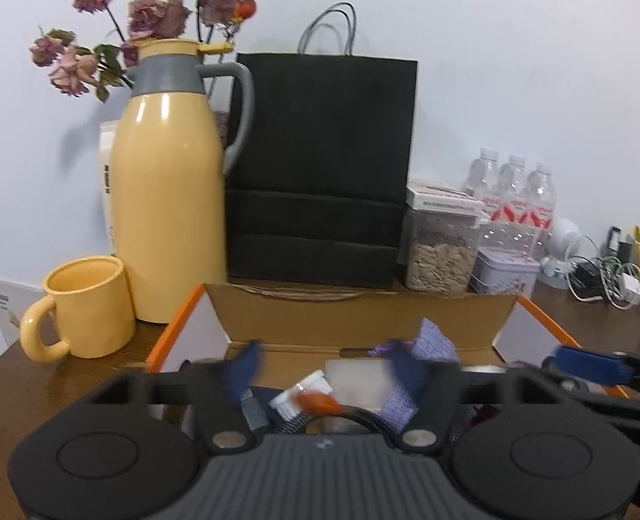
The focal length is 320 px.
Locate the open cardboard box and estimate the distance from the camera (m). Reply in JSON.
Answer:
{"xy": [362, 318], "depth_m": 0.299}

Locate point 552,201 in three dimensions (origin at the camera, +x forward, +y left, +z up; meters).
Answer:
(0.480, -0.429, 0.111)

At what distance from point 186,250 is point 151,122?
0.461 feet

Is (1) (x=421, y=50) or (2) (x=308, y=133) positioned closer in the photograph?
(2) (x=308, y=133)

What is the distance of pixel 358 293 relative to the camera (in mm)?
290

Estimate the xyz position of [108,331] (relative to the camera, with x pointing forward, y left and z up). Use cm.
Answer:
(26.6, 20.9, -7.0)

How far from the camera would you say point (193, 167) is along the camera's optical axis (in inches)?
11.88

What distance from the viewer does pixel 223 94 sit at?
18.73 inches

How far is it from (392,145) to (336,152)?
0.076 metres

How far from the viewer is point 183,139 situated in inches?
11.35

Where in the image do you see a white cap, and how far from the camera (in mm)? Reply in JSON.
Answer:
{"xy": [302, 386], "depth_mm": 186}

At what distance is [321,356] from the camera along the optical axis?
30.5 centimetres

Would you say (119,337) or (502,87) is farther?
(502,87)

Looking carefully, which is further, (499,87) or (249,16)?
(499,87)

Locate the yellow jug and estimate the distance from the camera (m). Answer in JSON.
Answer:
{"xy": [169, 184], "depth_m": 0.290}

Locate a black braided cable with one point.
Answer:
(371,420)

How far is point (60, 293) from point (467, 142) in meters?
0.615

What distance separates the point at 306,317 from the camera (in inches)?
11.70

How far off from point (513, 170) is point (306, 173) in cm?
37.1

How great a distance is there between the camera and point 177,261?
0.318 meters

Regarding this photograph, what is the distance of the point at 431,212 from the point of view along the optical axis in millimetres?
390
